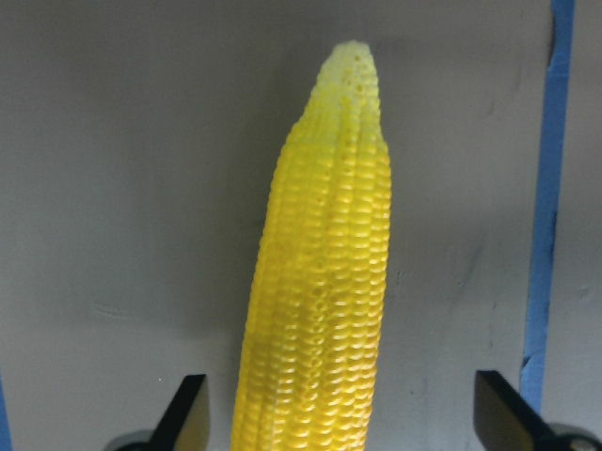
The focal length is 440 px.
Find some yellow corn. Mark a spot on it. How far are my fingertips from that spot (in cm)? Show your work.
Where the fingertips would meet: at (337, 383), depth ≈ 16.0 cm
Yellow corn: at (310, 347), depth ≈ 14.1 cm
Forward = object depth − fingertip depth = 14.1 − 16.0 = -1.9 cm
Right of the fingertips ≈ -1.0 cm
Down from the fingertips ≈ -1.9 cm
Straight-line distance = √(forward² + right² + down²) = √((-1.9)² + (-1.0)² + (-1.9)²) = 2.9 cm
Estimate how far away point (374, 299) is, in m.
0.149
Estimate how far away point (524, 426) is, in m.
0.112
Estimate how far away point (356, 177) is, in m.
0.142
